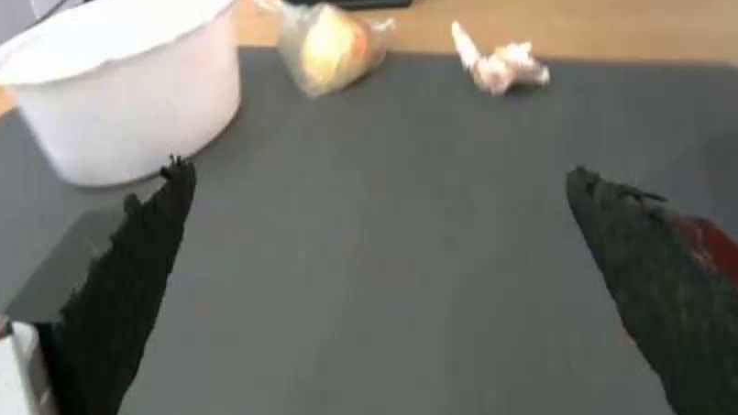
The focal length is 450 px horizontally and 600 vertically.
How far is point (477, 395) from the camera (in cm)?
21.8
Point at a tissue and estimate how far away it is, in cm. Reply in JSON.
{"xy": [501, 66], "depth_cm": 40.5}
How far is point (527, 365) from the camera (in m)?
0.226
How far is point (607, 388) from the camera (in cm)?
21.2
